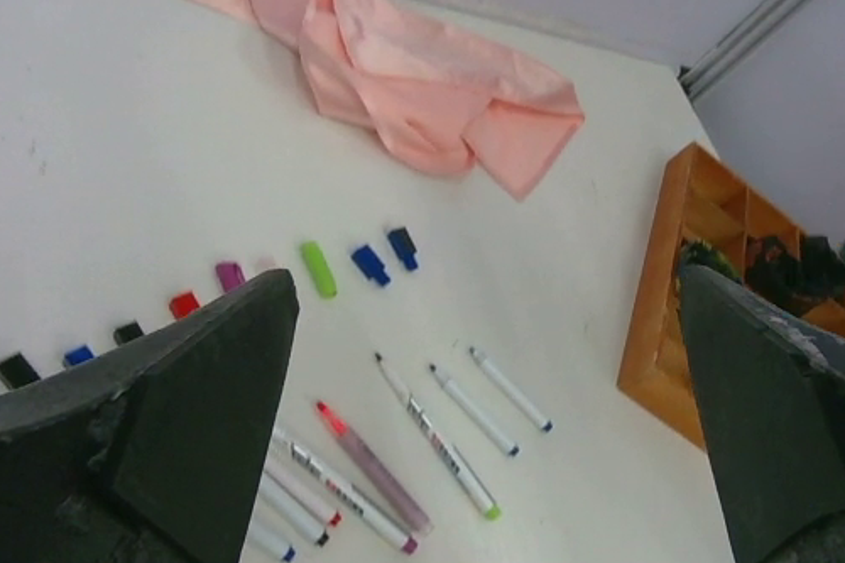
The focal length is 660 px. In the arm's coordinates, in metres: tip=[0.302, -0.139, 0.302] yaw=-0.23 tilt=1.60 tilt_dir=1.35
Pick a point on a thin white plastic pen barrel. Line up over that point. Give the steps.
Thin white plastic pen barrel: pixel (453, 459)
Where the gripper would land: (200, 555)
Offset right in the picture ≈ 0.143 m
Offset up in the picture ≈ 0.073 m
Picture right, in the arm's axes = (cos(yaw), sin(yaw)) = (cos(-0.23), sin(-0.23)) = (0.974, -0.228)
Picture up, in the arm's axes = (-sin(yaw), cos(yaw)) = (0.228, 0.974)
Move = offset right × picture right + offset up × picture up = 0.143 × (0.974, -0.228) + 0.073 × (0.228, 0.974) = (0.156, 0.038) m
Target = tip + move = (0.302, -0.139) + (0.156, 0.038) = (0.458, -0.101) m
Length of the move = √(0.156² + 0.038²) = 0.161 m
Already lined up (within 0.02 m)? 0.161 ≥ 0.02, so no
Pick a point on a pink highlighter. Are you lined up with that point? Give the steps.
Pink highlighter: pixel (352, 442)
Where the gripper would land: (200, 555)
Offset right in the picture ≈ 0.072 m
Offset up in the picture ≈ 0.070 m
Picture right, in the arm's axes = (cos(yaw), sin(yaw)) = (cos(-0.23), sin(-0.23)) = (0.974, -0.228)
Picture up, in the arm's axes = (-sin(yaw), cos(yaw)) = (0.228, 0.974)
Move = offset right × picture right + offset up × picture up = 0.072 × (0.974, -0.228) + 0.070 × (0.228, 0.974) = (0.086, 0.052) m
Target = tip + move = (0.302, -0.139) + (0.086, 0.052) = (0.388, -0.087) m
Length of the move = √(0.086² + 0.052²) = 0.100 m
Lined up (within 0.02 m)? 0.100 ≥ 0.02, so no
